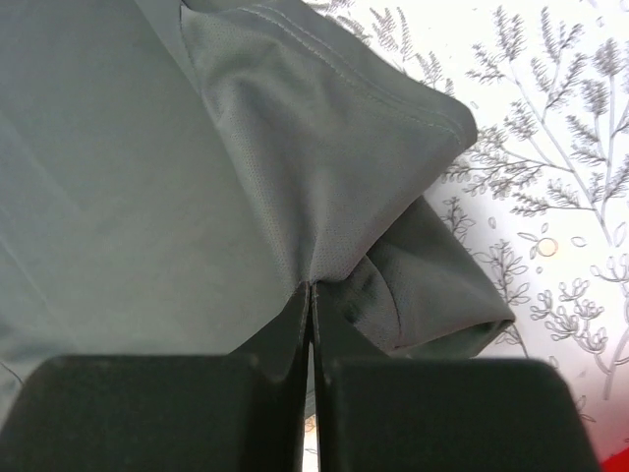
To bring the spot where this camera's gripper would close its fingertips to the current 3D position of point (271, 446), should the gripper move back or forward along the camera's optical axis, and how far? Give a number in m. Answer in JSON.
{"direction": "back", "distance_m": 0.097}

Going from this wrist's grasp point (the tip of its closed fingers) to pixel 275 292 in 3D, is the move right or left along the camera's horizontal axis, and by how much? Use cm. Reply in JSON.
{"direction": "left", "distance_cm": 2.2}

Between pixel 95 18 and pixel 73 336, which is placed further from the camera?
pixel 73 336

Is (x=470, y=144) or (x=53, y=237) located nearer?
(x=470, y=144)

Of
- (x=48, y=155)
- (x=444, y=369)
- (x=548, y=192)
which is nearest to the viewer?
(x=444, y=369)

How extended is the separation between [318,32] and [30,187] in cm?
22.4

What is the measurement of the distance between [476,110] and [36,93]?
10.86 inches

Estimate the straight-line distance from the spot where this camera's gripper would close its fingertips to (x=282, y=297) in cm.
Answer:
8.1

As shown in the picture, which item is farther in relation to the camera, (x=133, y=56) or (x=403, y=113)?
(x=133, y=56)

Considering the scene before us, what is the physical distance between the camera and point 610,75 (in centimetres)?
17.1

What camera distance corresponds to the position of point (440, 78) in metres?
0.189

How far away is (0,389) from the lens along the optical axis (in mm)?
302

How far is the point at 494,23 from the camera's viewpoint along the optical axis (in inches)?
7.08

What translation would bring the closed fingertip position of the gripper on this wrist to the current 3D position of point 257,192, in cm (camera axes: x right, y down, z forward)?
(-2.2, -3.9, 0.9)

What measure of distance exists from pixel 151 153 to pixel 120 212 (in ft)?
0.149

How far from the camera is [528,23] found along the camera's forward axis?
0.176 meters

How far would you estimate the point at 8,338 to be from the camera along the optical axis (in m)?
0.293

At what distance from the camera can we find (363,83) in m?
0.190

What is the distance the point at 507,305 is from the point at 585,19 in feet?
0.435

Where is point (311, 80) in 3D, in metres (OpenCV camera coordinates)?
(-0.002, -0.079, 0.191)

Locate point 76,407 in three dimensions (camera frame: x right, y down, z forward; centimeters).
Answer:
(-2.0, 1.4, 3.1)

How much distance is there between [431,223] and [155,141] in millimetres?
171

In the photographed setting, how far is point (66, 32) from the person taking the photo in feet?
0.798

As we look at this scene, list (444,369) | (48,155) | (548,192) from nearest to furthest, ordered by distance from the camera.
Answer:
(444,369)
(548,192)
(48,155)

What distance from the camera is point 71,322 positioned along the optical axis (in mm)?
274

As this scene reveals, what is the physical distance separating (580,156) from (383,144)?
0.092 meters

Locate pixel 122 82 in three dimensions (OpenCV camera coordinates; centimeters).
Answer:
(-11.9, -9.8, 23.7)
